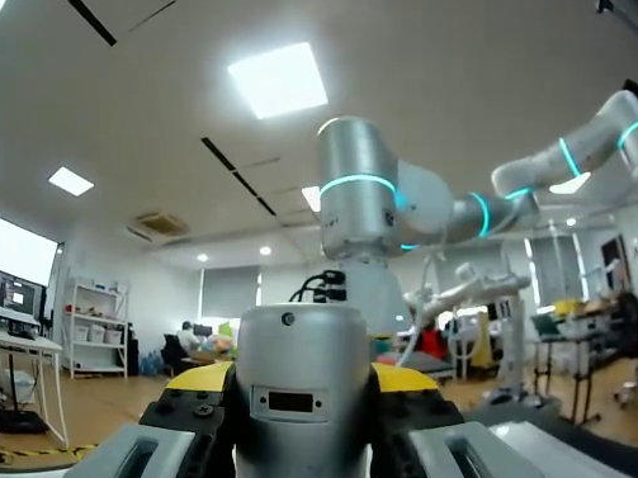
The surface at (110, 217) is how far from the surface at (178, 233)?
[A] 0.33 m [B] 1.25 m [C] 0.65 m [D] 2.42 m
B
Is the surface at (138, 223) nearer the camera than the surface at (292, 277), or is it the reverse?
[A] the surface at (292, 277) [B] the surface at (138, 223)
B
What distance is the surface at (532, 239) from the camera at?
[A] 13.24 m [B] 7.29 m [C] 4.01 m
C
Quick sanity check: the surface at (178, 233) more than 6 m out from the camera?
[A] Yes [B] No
B
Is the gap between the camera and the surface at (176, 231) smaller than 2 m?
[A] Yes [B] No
B
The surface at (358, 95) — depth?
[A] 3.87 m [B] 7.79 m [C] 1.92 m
C
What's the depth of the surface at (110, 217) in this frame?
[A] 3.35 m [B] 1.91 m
A
